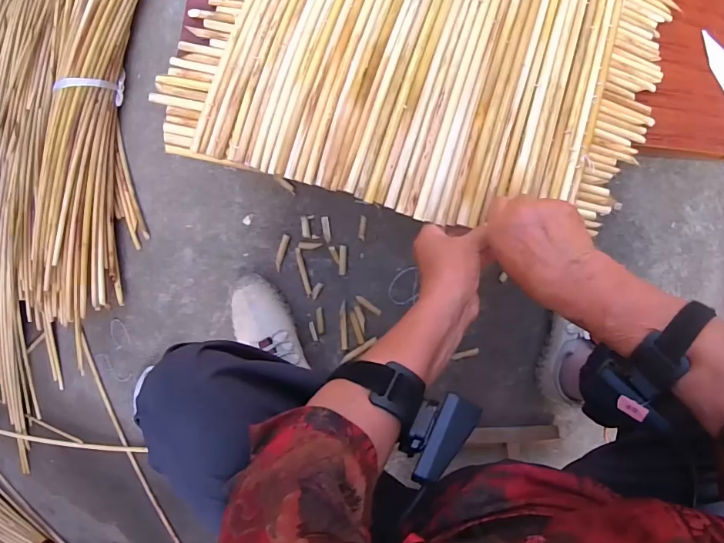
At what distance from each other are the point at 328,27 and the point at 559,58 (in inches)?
9.17

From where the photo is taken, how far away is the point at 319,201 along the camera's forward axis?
0.654 meters

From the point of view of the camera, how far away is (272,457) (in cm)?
26.3

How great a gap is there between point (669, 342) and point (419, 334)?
177 mm

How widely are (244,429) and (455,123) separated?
0.321m

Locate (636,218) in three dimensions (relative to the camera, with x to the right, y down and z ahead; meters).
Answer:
(0.424, -0.079, 0.645)

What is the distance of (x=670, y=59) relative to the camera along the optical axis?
1.383 ft

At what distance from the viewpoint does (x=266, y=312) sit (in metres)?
0.640

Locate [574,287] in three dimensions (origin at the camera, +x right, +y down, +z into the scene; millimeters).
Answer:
(151, 13, 317)

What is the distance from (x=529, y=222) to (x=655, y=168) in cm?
47.1

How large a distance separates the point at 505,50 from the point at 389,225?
0.310m

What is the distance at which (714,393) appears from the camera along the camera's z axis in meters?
0.224

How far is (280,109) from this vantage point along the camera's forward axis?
0.427m

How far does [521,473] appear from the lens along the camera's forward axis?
0.359m

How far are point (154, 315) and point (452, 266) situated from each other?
1.723 feet

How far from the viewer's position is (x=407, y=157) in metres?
0.433

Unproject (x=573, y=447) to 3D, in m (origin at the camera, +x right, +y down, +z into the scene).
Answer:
(0.344, 0.313, 0.720)

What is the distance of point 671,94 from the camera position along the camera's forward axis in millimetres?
429
